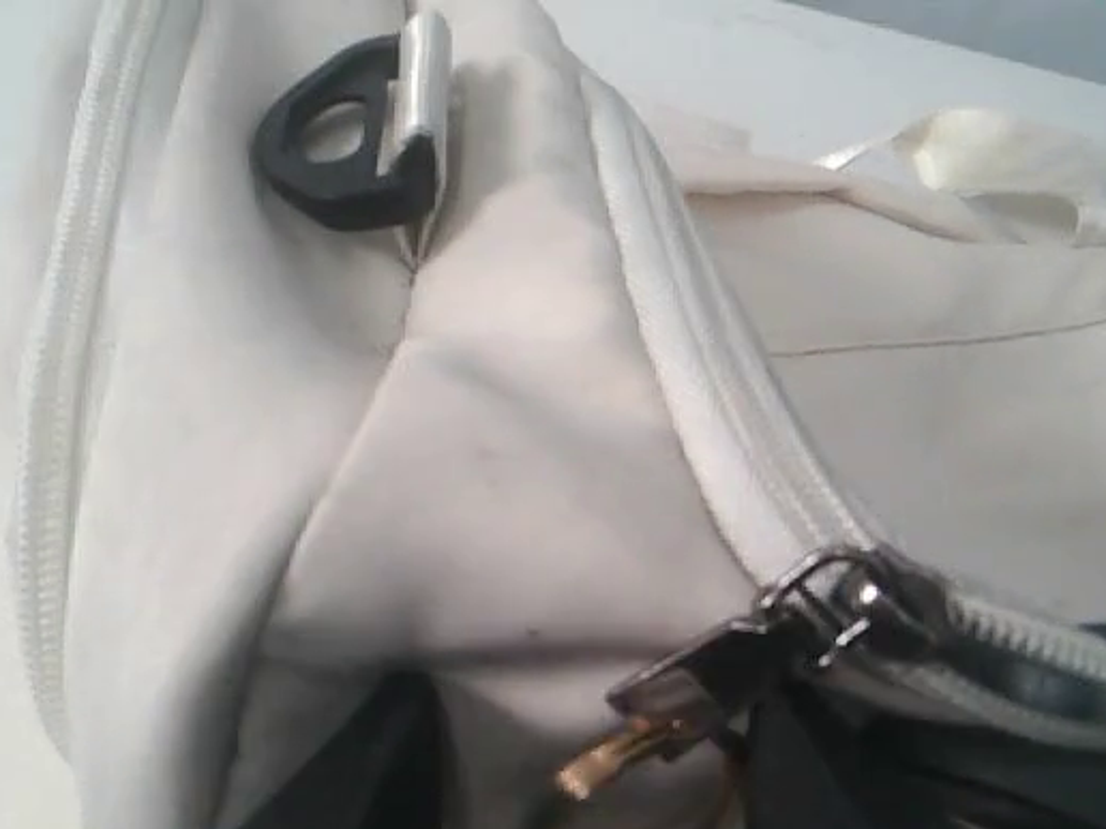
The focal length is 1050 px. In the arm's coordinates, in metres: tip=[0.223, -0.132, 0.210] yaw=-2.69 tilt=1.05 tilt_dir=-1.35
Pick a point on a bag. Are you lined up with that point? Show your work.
Bag: at (288, 461)
Where the gripper would land if it went straight down: (592, 748)
Offset right in the picture ≈ -0.040 m
Offset up in the picture ≈ 0.028 m
Picture right, in the arm's axes = (cos(yaw), sin(yaw)) = (cos(-2.69), sin(-2.69)) = (-0.900, -0.436)
Picture up, in the arm's axes = (-sin(yaw), cos(yaw)) = (0.436, -0.900)
Move = offset right * picture right + offset up * picture up = -0.040 * (-0.900, -0.436) + 0.028 * (0.436, -0.900) = (0.048, -0.008) m
New position = tip + move = (0.223, -0.132) + (0.048, -0.008) = (0.271, -0.140) m
Length of the move = sqrt(0.048^2 + (-0.008)^2) = 0.049 m
Lined up (within 0.02 m)? 0.049 >= 0.02, so no
